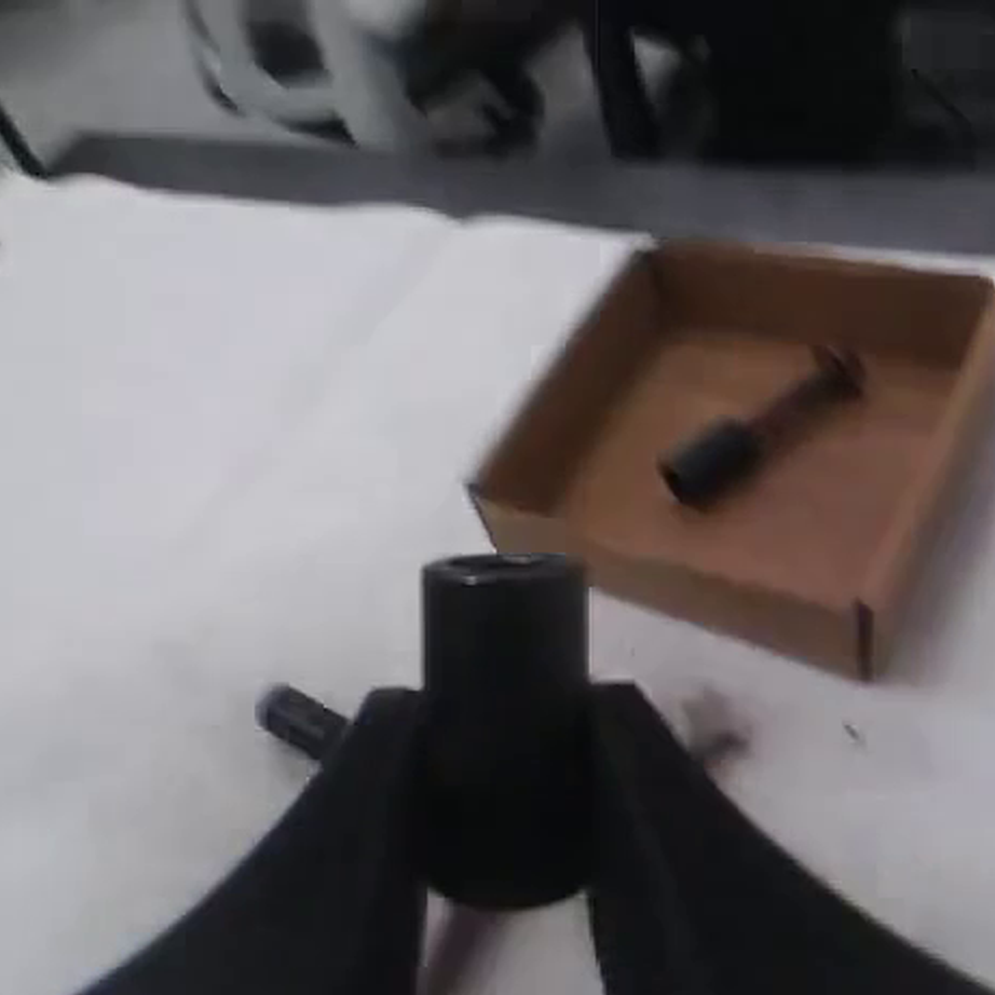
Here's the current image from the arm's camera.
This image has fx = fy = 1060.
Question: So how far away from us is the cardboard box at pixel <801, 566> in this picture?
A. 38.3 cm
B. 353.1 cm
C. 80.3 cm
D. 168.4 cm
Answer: A

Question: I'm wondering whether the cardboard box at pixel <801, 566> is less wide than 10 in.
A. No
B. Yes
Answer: B

